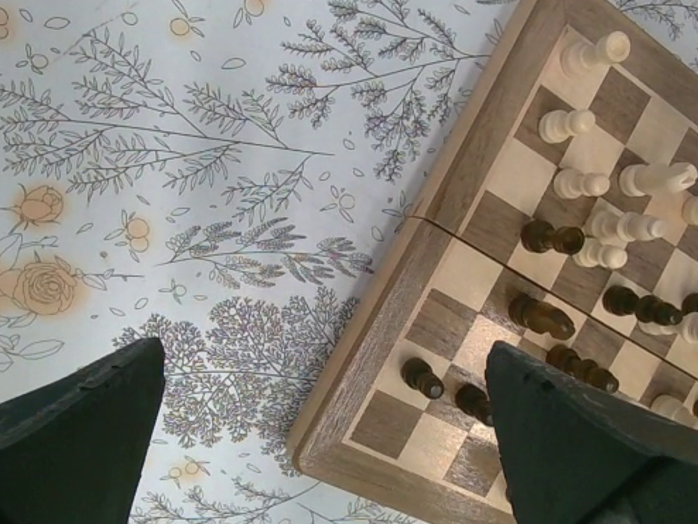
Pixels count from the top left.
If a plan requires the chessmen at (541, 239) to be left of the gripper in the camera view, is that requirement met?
no

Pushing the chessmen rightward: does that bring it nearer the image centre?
no

